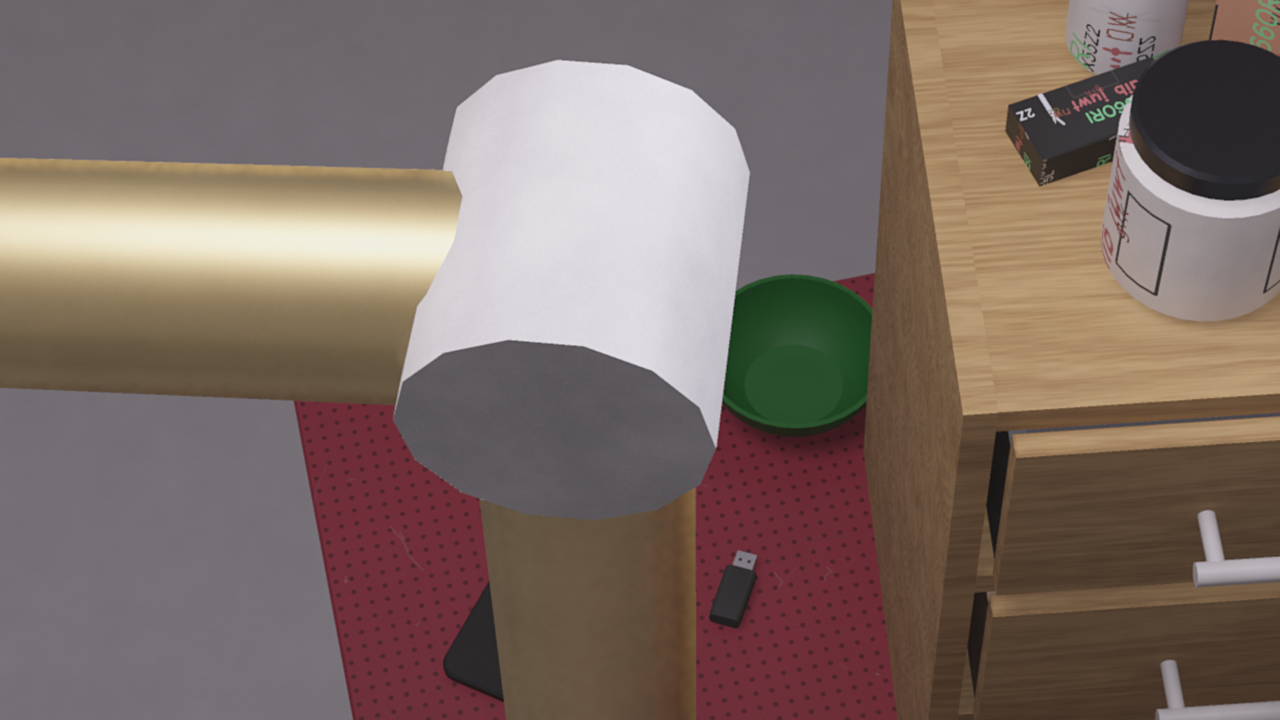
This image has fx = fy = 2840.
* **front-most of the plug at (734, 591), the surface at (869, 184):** The plug at (734, 591).
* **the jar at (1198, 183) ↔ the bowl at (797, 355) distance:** 0.60 meters.
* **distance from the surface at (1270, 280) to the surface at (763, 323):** 0.56 meters.
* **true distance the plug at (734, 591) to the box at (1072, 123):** 0.46 meters.
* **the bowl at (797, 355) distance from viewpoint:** 1.74 meters.
